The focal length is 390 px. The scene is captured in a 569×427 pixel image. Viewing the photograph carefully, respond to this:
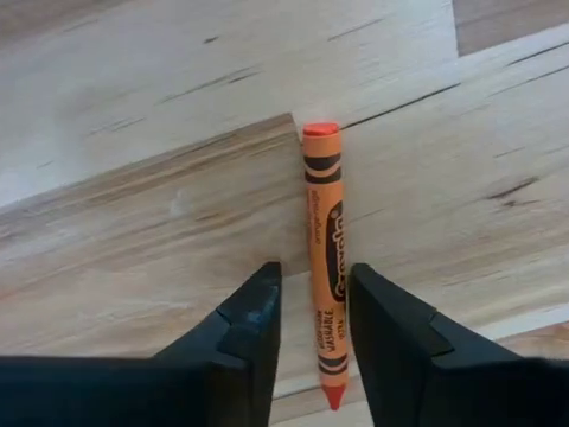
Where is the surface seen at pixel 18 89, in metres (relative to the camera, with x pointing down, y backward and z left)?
(-0.025, -0.077, 0.054)

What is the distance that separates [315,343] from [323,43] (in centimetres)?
7.6

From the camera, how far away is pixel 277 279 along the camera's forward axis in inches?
3.63

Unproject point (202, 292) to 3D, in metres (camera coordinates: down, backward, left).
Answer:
(0.020, -0.099, 0.021)

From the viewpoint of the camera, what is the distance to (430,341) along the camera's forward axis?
63mm

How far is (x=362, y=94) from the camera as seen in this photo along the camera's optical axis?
7.9 centimetres

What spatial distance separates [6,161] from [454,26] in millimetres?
97

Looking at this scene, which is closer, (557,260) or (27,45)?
(27,45)

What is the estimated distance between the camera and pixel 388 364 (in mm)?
74

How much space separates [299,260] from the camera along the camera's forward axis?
0.095m

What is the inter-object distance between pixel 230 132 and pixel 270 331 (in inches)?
1.66

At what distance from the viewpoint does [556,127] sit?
0.082m

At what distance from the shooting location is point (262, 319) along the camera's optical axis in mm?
71

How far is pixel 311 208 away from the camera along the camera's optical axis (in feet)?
0.286

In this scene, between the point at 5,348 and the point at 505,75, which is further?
the point at 5,348

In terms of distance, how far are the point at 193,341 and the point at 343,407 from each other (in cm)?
7.6

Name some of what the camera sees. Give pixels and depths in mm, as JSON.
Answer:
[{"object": "orange crayon", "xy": [324, 267], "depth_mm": 92}]
